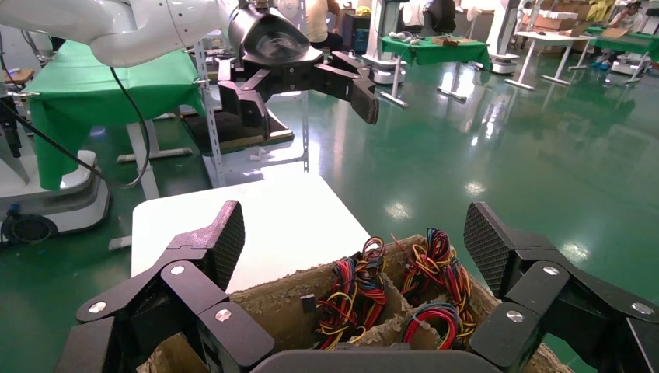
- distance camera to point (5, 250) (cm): 165
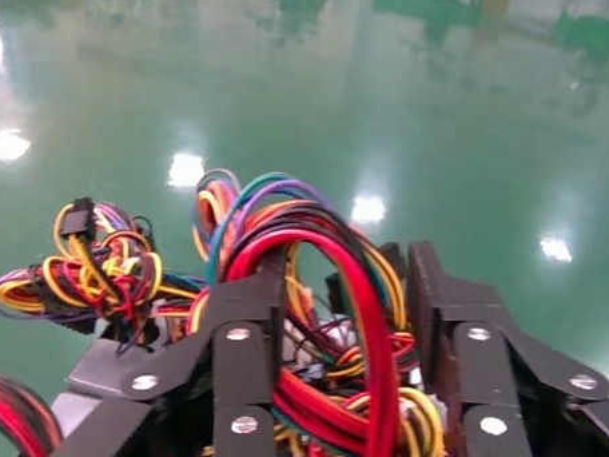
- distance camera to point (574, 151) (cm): 265
